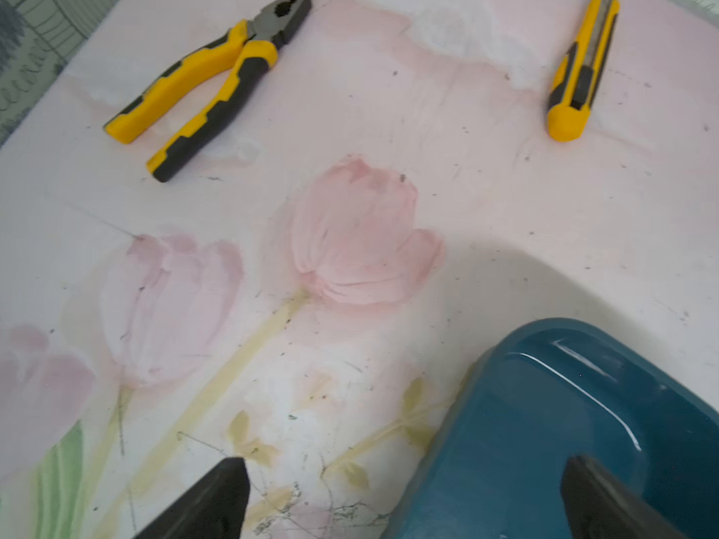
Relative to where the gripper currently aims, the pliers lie 12 centimeters left and 12 centimeters up.
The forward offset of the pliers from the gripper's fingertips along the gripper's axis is 23 centimeters.
